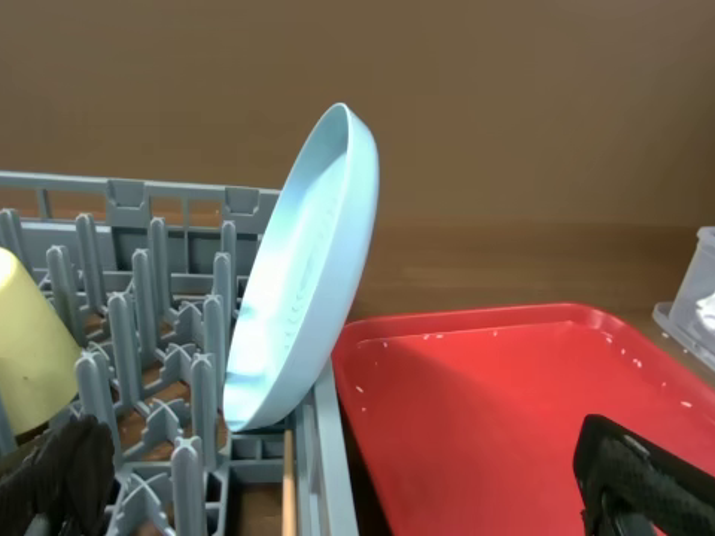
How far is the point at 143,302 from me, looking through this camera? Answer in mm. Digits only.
328
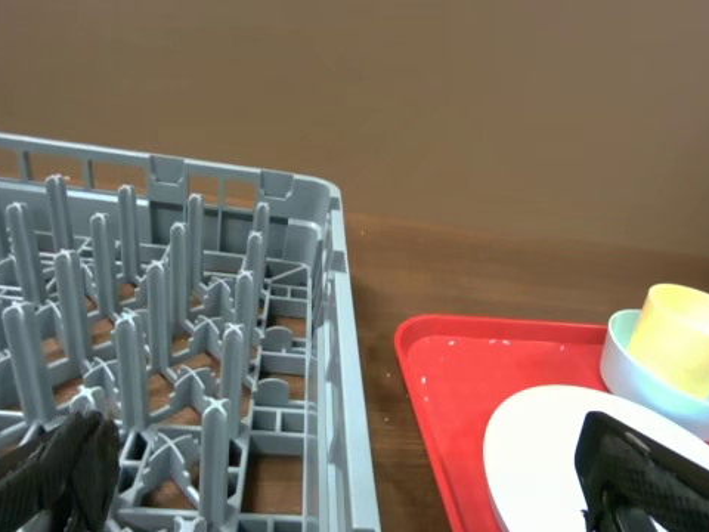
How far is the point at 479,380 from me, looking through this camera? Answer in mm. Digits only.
380
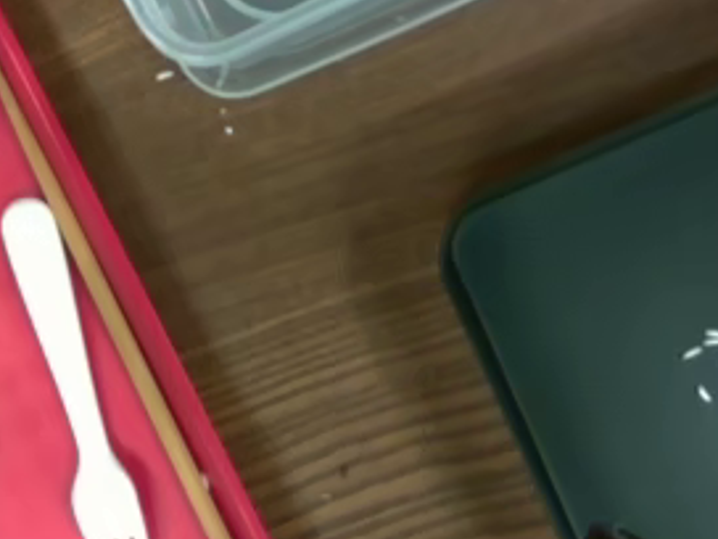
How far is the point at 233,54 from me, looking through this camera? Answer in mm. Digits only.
262
